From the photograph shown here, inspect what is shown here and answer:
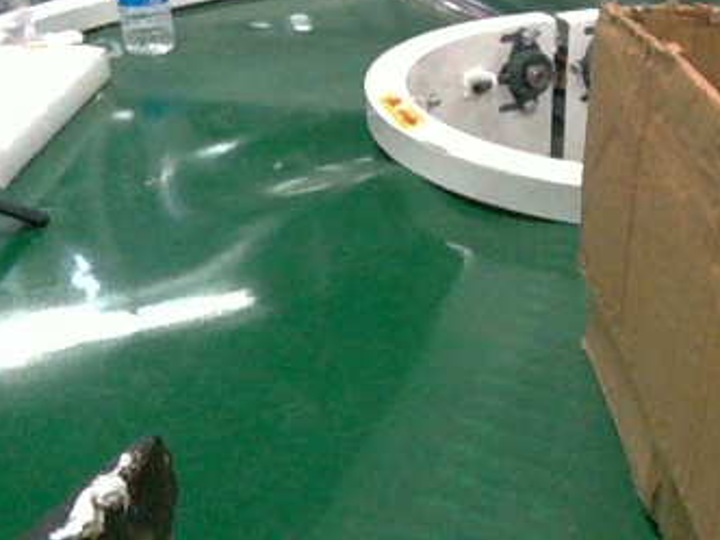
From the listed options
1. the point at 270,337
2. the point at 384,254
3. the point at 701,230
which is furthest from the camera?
the point at 384,254

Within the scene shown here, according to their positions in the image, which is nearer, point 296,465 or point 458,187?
point 296,465

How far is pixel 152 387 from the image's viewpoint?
51.0 centimetres

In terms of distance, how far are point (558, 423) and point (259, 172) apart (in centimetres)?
40.7

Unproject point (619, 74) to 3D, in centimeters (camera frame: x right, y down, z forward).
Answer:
(11.4, -8.7, 37.5)

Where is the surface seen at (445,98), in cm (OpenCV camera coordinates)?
(9.7, -19.5, 98.5)

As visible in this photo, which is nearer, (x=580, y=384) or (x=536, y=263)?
(x=580, y=384)

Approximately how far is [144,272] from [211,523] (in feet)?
0.845

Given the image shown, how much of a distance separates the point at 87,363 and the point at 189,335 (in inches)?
2.36

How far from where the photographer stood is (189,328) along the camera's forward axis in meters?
0.561

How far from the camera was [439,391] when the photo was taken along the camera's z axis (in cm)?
48.5

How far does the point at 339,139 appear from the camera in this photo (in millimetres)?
833

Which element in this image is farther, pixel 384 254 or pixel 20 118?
pixel 20 118

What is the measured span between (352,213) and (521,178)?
135mm

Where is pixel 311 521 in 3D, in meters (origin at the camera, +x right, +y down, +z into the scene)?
(-0.022, 0.116, 0.408)

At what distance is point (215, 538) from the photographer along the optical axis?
1.326ft

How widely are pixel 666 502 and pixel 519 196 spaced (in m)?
0.343

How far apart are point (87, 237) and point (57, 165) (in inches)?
6.18

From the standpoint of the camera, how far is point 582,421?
45.1 cm

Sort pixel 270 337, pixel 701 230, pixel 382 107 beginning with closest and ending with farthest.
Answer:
pixel 701 230, pixel 270 337, pixel 382 107

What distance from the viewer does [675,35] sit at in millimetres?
419

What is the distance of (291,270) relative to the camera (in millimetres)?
618

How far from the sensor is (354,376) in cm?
50.3
